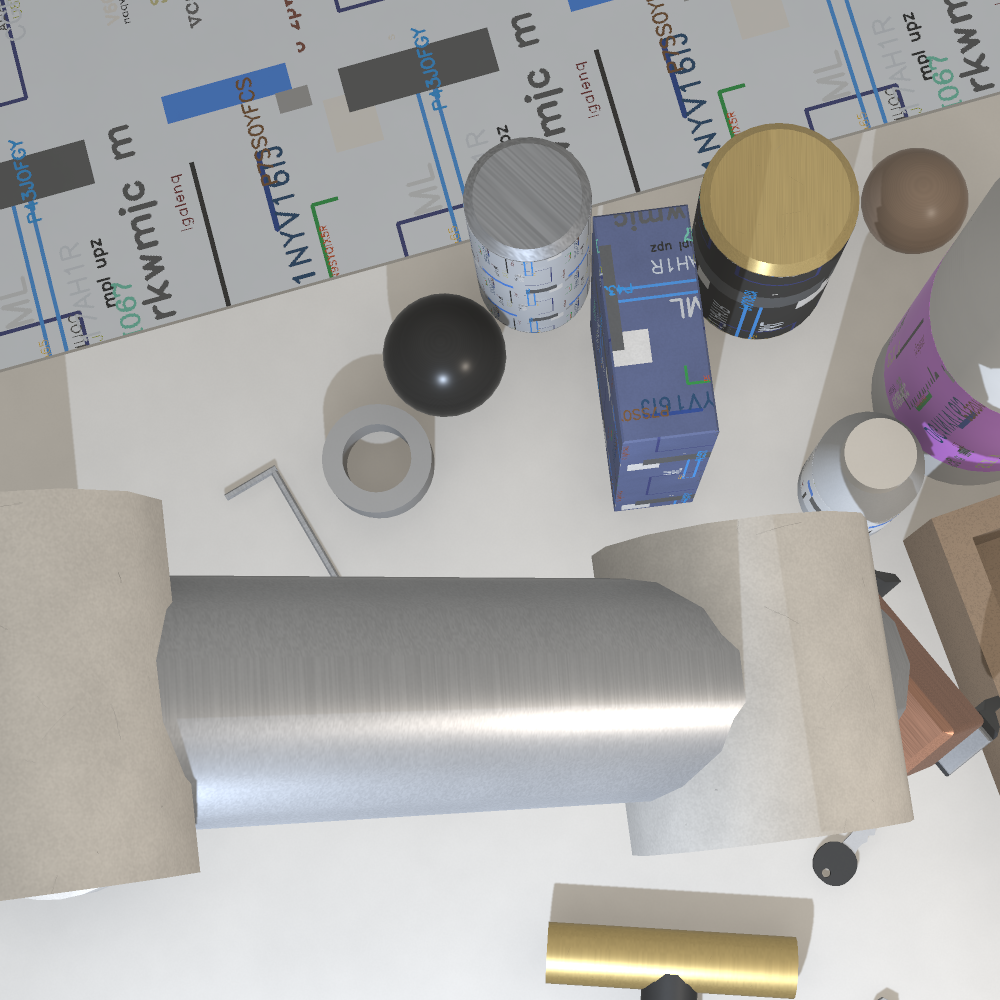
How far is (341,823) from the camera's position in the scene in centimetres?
90.1

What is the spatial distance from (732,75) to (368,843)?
90.8 centimetres

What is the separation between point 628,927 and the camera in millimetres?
875

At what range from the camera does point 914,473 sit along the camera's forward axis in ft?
2.737

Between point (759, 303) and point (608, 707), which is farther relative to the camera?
point (759, 303)

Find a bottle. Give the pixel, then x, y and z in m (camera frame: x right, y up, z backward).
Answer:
(863, 469), at (0.151, 0.013, -0.815)

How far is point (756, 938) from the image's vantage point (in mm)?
868

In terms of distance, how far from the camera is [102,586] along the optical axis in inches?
17.95

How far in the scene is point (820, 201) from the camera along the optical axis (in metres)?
0.810

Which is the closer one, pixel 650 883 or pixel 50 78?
pixel 650 883

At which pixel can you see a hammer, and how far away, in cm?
(672,961), 86.0 cm

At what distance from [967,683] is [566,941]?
212mm

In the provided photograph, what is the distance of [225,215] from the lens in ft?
5.282

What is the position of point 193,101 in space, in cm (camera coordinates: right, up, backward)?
(-25.4, 33.0, -162.6)

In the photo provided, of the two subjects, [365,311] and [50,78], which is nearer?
[365,311]

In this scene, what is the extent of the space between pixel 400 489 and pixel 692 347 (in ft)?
0.679

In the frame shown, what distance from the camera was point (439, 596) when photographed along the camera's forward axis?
52.1cm

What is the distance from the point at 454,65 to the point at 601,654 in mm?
1164

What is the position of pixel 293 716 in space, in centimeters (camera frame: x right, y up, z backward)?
(-5.1, -5.3, -48.2)
